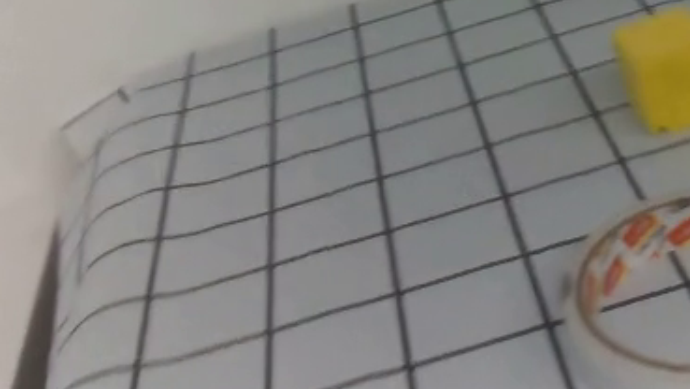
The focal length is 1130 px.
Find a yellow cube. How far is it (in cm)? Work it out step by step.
Position in the image: (670, 57)
Opposite edges: (657, 14), (688, 125)
Apparent size = √((688 − 657)² + (125 − 14)²) = 115 px
Actual size ≈ 5.0 cm
Depth = focal length × actual size ÷ apparent size = 1130 × 5.0 ÷ 115 = 49.1 cm
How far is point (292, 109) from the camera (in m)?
0.586
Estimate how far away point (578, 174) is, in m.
0.466
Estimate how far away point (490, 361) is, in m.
0.379
